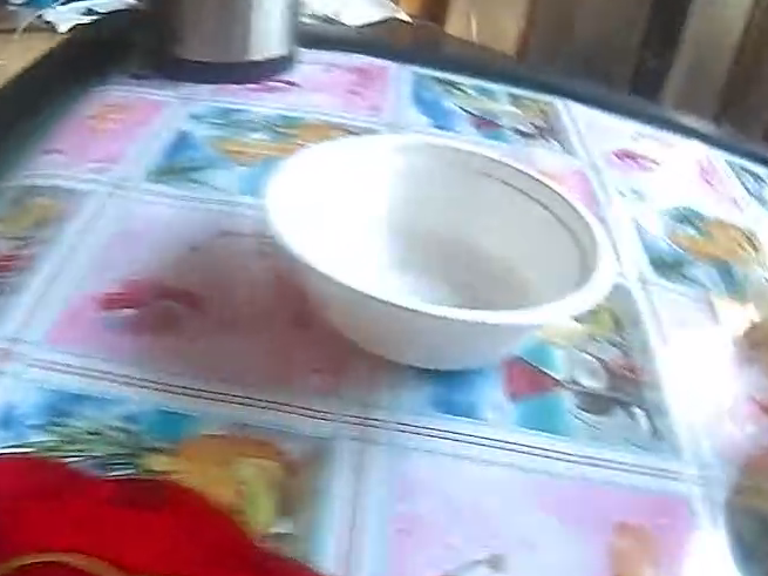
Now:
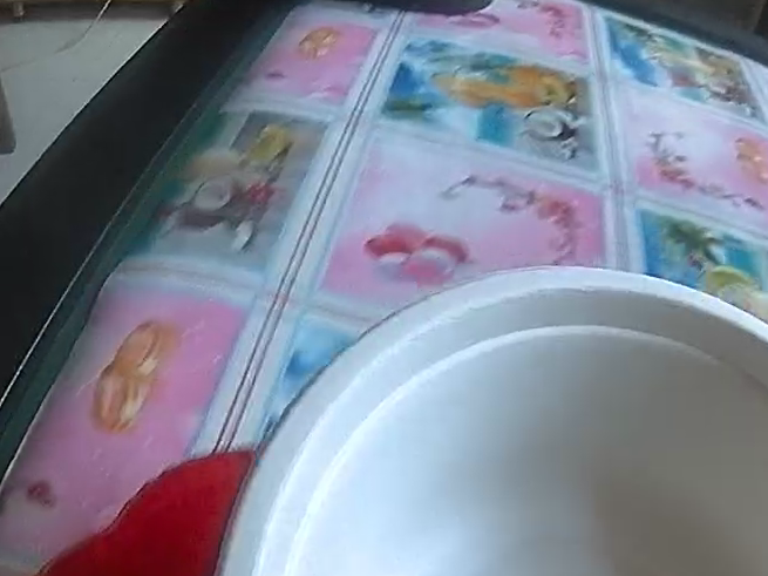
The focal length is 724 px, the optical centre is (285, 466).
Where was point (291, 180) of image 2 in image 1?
[42, 246]
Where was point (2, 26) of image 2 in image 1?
out of view
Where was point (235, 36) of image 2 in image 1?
[27, 118]
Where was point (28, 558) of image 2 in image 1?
out of view
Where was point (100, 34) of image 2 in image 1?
out of view
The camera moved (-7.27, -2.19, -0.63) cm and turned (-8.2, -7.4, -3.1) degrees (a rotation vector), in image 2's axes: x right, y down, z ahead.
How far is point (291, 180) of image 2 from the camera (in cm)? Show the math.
In image 1: (42, 246)
Lens distortion: too large to triangulate
Depth by eye ≈ 32.6 cm
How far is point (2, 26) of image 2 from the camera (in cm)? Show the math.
In image 1: out of view, so can't triangulate
Depth by eye ≈ 190.2 cm
